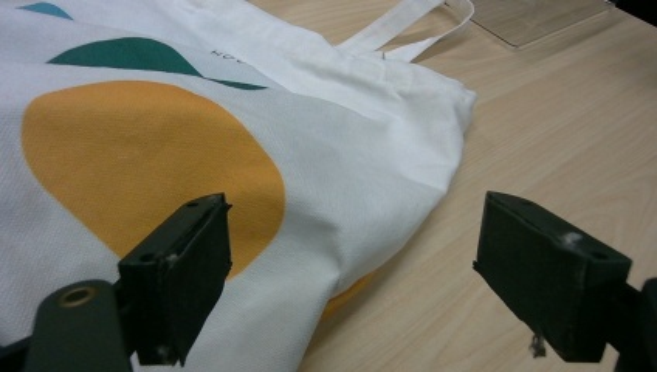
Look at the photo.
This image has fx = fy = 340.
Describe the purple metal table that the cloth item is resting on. The table isn't purple metal; its surface is light brown with a wood grain.
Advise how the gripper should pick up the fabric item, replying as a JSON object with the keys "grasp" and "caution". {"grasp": "pinch a fold of the fabric or take hold of the straps", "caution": "lift slowly, since the fabric is soft and may hold something inside"}
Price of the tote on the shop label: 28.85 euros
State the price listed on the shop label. 28.85 euros
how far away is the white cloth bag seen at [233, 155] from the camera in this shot 143 mm
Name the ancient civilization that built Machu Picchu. Machu Picchu was built by the Inca civilization.
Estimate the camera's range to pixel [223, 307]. 136 mm
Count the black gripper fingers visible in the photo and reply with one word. Two
